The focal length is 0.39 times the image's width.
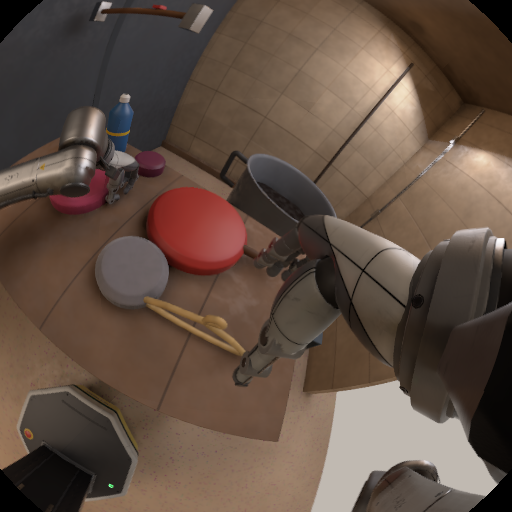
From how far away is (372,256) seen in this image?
64 millimetres

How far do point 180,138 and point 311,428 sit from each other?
9.681ft

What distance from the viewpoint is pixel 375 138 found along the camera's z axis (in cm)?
139.1

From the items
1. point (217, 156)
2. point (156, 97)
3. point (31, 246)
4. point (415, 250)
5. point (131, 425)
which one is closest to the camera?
point (31, 246)

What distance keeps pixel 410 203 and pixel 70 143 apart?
1816 mm

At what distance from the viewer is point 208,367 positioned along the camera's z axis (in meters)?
0.324

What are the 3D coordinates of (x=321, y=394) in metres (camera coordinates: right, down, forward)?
(0.514, 1.088, 1.256)

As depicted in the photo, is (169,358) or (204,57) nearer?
(169,358)

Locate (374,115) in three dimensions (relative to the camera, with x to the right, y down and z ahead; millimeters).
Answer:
(1048, -1243, 1247)

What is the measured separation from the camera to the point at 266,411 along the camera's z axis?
32.0cm

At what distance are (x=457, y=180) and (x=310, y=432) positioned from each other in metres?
2.059

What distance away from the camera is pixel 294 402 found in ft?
3.690

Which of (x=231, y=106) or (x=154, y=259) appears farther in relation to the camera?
(x=231, y=106)

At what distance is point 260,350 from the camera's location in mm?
109

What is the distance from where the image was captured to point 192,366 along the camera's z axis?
0.310 m

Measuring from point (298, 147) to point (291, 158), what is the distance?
0.444 feet

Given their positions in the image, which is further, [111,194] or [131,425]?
[131,425]

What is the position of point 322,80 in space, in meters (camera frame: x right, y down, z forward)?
(0.565, -1.490, 1.174)

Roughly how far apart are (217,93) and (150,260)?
6.264 ft

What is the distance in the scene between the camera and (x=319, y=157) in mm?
1692

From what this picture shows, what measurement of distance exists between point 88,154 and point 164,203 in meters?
0.236

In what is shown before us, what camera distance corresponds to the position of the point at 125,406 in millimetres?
652

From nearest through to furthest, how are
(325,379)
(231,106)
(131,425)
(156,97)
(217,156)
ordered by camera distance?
(131,425) → (325,379) → (156,97) → (231,106) → (217,156)
